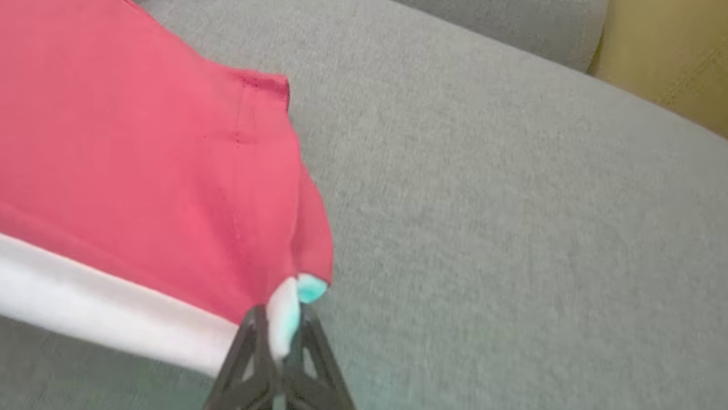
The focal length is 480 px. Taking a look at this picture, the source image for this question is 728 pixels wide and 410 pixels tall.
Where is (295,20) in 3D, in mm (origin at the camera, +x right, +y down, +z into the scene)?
(-37, -95, 262)

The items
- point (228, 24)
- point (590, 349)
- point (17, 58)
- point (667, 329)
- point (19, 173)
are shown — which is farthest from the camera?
point (228, 24)

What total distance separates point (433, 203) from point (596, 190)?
0.305ft

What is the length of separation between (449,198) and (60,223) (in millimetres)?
151

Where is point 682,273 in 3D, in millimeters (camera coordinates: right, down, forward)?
(142, 32, 240)

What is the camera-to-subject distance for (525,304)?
195 mm

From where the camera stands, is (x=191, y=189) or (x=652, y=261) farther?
(x=652, y=261)

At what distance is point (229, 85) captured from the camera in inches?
7.45

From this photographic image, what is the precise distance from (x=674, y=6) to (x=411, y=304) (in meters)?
0.41

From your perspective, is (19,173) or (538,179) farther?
(538,179)

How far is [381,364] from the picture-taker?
0.16 m

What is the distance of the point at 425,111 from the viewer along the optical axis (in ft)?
0.81

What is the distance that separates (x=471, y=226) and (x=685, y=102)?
1.067 feet

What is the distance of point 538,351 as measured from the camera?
0.18m

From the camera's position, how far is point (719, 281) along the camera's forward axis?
0.25 meters

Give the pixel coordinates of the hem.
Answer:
(281, 323)

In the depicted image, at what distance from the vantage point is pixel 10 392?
11.4 cm

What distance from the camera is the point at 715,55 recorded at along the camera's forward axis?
0.42m
